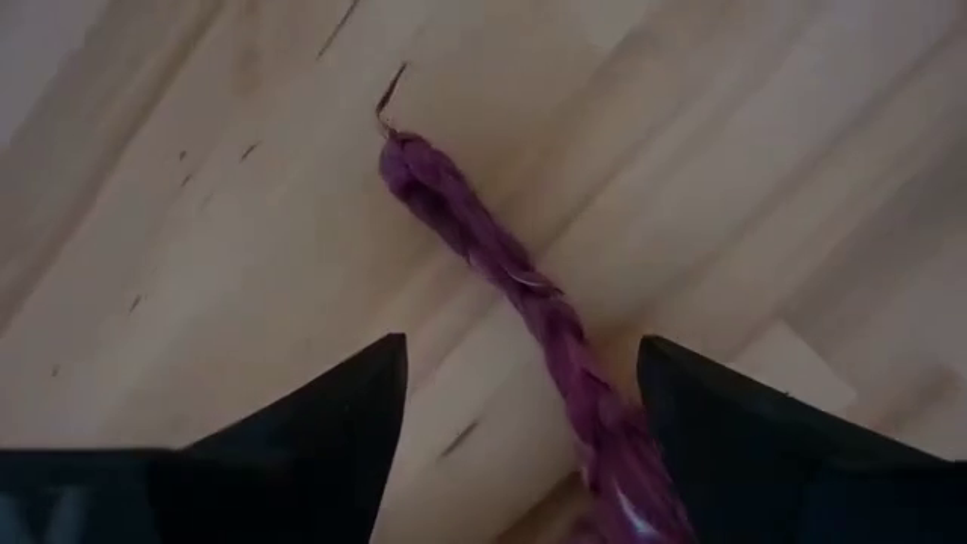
From the fingertips, the distance to the thin stem at column 499, row 272 comes to 1.6 inches.
